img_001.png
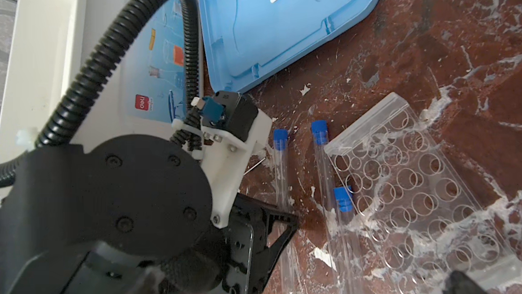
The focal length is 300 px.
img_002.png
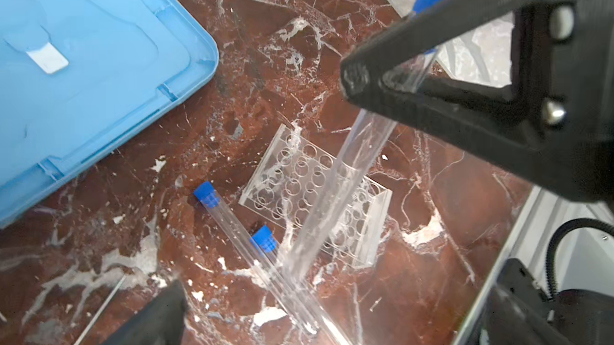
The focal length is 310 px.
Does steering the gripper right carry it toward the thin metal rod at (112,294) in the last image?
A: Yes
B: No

B

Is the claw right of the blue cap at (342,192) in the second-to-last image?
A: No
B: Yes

A

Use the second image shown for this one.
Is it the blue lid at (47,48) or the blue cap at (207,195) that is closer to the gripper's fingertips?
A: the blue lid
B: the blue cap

B

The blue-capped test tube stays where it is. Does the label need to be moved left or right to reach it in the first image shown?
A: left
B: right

B

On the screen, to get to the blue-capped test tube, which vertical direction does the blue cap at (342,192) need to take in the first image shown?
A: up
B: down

A

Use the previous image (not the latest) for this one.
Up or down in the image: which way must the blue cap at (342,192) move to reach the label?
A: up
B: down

A

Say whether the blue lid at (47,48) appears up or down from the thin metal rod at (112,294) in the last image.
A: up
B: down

A

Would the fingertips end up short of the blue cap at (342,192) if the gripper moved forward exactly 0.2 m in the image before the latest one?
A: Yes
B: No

B

